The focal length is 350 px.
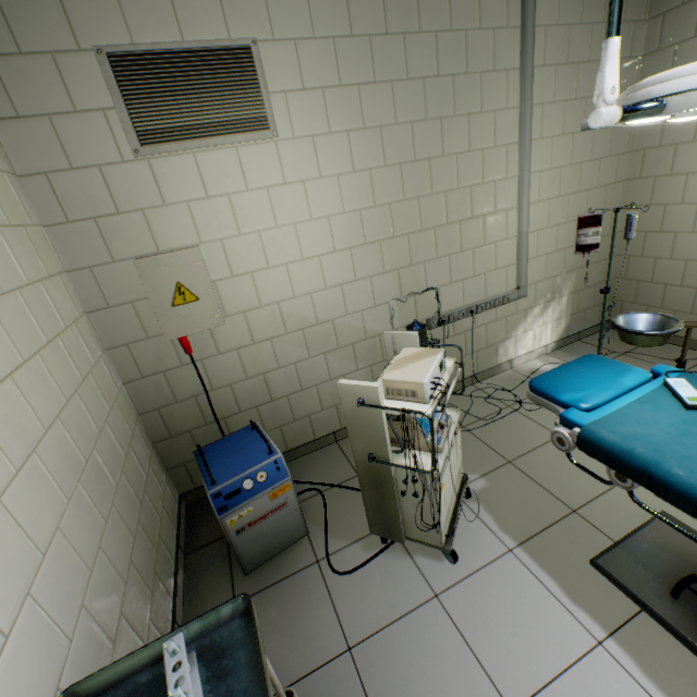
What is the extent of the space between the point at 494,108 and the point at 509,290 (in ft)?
4.96

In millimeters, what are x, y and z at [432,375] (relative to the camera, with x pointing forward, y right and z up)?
(1661, 402, -127)

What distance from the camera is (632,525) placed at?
6.47 ft

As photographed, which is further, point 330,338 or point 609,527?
point 330,338

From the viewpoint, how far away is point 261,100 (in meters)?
2.09

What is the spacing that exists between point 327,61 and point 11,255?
2026mm

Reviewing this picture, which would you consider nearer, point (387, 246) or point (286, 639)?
point (286, 639)

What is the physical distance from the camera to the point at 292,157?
2.27m

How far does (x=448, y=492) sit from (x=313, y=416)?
4.38 feet

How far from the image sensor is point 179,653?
0.94 meters

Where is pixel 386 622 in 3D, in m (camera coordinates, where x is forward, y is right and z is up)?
(1.75, 0.19, -1.38)

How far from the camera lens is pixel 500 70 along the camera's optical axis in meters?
2.62

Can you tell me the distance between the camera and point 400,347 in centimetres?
212

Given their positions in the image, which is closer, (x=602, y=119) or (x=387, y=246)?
(x=602, y=119)

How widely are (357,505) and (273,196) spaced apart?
2.18 meters

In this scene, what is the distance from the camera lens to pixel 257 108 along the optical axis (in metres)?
2.10

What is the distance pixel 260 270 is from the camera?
241 cm

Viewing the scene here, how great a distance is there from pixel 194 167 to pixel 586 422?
8.12ft

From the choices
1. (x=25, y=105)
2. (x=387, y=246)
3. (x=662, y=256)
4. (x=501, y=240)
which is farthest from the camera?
(x=662, y=256)

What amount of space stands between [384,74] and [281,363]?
211cm

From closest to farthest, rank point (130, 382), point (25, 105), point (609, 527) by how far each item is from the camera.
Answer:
point (25, 105) → point (609, 527) → point (130, 382)

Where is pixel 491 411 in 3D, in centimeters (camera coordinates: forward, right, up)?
(311, 128, -56)

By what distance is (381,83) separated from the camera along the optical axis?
2.33 meters
